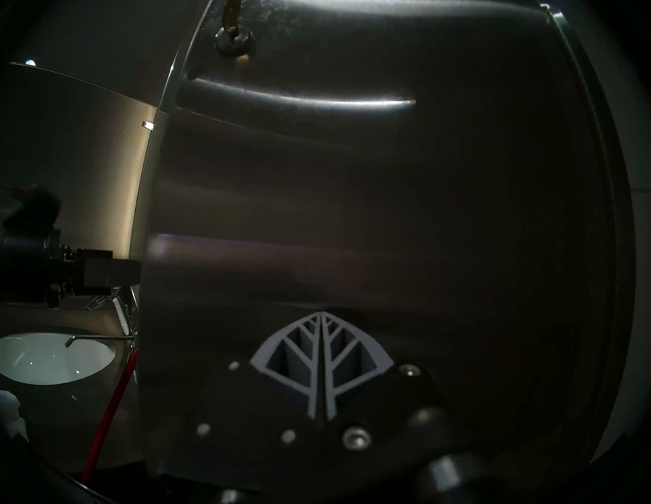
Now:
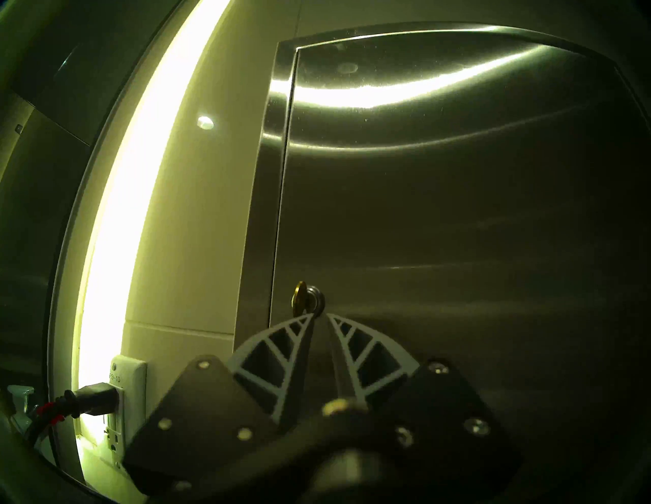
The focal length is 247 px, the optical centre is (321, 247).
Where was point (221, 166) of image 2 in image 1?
hidden
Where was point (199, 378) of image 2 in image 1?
on the gripper
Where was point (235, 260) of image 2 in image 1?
hidden
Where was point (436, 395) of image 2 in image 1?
on the gripper
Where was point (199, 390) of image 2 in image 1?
on the gripper
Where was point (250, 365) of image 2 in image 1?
on the gripper
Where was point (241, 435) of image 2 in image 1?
on the gripper
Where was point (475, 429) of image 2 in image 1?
on the gripper
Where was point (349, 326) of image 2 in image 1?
on the gripper
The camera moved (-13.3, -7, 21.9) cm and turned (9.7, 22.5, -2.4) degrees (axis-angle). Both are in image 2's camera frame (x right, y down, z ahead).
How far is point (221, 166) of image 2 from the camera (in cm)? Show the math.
In image 1: hidden, so can't triangulate
Depth by eye ≈ 22.9 cm
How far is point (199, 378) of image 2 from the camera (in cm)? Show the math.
In image 1: it moves with the camera, so can't triangulate
Depth by eye ≈ 6.9 cm
